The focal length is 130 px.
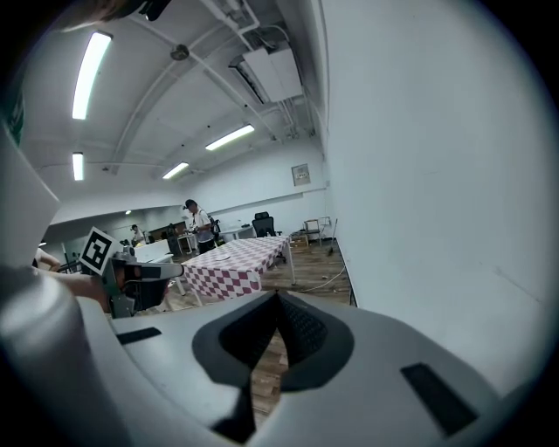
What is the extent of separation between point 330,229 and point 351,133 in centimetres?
301.0

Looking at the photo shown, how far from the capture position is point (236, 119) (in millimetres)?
2414

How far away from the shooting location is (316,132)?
295.8 centimetres

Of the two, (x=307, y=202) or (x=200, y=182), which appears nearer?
(x=307, y=202)

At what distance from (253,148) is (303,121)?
1.516 meters

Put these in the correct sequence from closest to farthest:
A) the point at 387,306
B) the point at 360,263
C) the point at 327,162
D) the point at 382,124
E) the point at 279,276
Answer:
the point at 382,124, the point at 387,306, the point at 360,263, the point at 279,276, the point at 327,162

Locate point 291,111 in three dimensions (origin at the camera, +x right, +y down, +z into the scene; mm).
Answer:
(258, -2427, 2226)

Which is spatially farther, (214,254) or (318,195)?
(318,195)

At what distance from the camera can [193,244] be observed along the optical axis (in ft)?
16.713

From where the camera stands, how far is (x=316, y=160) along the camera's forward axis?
3.265 metres

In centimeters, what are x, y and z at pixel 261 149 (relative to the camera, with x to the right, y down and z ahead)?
(-52.7, -235.3, 364.3)

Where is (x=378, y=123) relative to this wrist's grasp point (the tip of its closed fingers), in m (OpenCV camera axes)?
(0.412, -0.475, 0.269)

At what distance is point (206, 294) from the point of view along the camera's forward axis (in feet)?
3.887

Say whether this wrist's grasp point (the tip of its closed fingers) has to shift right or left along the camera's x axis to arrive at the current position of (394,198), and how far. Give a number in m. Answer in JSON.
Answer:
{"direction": "right", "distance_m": 0.463}

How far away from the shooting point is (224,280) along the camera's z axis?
102.6 cm

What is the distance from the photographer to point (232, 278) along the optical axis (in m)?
0.985

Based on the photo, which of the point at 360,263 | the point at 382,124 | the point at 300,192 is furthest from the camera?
the point at 300,192

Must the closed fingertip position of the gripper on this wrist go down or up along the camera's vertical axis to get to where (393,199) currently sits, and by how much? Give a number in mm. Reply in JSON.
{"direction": "up", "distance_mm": 164}

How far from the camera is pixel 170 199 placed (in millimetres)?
4142

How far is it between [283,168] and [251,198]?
4.419 feet

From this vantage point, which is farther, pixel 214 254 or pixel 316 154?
pixel 316 154

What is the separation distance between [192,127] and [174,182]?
3.013m

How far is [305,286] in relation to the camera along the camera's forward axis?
1.755m

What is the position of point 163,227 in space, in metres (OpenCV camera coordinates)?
(-4.914, 0.013, 4.568)

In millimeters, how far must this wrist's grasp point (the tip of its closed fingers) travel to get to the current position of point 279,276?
2214

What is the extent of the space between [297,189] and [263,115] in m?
2.016

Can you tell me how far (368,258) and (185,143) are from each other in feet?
14.657
